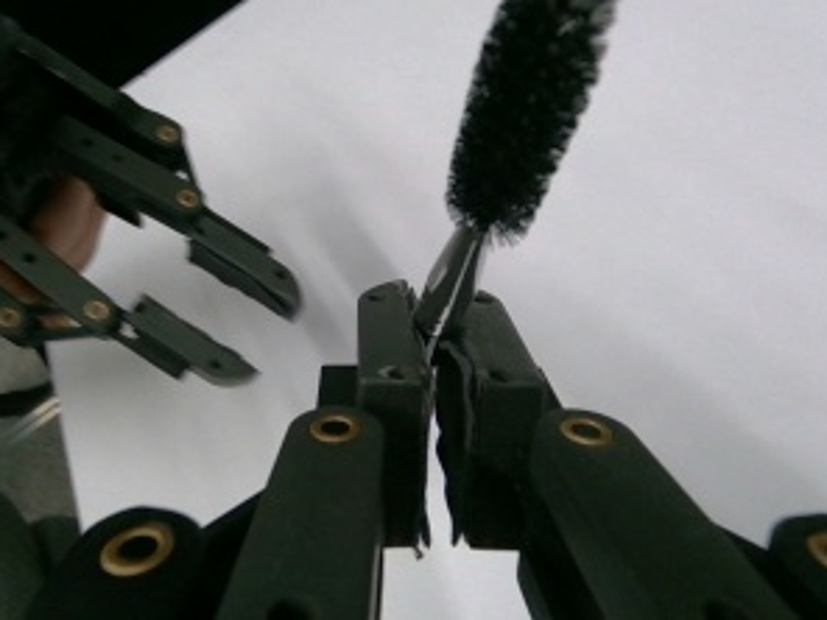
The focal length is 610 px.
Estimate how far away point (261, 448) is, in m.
0.246
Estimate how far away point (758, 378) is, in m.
0.187
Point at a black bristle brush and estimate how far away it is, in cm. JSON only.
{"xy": [546, 40], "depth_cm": 6.5}
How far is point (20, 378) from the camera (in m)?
1.250
